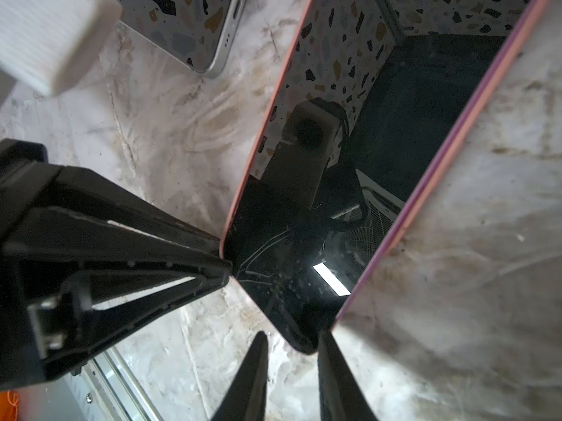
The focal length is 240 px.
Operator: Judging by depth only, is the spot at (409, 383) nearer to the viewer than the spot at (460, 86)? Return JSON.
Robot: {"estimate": false}
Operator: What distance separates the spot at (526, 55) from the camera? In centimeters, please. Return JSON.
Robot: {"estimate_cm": 6.9}
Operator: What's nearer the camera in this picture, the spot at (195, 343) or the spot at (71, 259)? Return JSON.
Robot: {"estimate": "spot at (71, 259)"}
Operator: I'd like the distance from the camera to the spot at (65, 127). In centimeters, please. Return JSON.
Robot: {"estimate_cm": 25.0}
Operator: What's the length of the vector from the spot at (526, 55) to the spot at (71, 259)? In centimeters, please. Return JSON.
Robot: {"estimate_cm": 15.7}
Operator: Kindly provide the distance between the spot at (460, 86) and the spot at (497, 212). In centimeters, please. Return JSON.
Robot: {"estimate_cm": 4.2}
